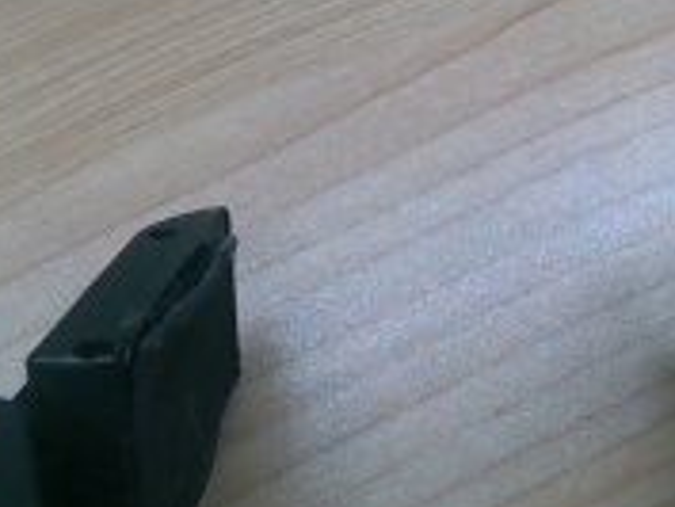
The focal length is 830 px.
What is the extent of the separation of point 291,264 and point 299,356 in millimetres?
13

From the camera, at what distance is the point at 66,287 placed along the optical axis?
4.55 inches

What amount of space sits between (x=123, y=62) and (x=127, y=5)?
0.042 ft

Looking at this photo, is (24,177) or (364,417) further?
(24,177)

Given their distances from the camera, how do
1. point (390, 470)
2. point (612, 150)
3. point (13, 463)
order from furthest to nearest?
point (612, 150) > point (390, 470) > point (13, 463)

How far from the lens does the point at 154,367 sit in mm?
71

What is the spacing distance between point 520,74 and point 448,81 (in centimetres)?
1.2

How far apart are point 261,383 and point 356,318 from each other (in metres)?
0.01

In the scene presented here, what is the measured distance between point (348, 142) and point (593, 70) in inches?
1.62

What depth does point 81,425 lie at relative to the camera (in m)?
0.07

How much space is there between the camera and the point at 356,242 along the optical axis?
0.12 metres

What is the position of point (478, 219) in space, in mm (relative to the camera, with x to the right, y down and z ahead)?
(20, -5, 117)

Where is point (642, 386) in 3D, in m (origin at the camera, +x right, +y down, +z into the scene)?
(0.039, 0.017, 0.104)

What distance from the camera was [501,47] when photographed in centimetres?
13.2

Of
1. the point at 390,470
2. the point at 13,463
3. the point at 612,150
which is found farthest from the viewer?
the point at 612,150

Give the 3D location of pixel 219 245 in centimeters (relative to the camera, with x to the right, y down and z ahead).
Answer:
(-1.2, -0.1, 8.9)

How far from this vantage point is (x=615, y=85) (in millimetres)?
127

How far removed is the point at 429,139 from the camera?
12.4 cm

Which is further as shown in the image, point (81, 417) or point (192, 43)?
point (192, 43)

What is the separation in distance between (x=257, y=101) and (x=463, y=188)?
0.04 m

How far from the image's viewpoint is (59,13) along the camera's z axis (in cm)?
14.0

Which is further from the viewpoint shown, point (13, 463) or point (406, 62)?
point (406, 62)

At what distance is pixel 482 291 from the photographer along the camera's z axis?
0.11 metres
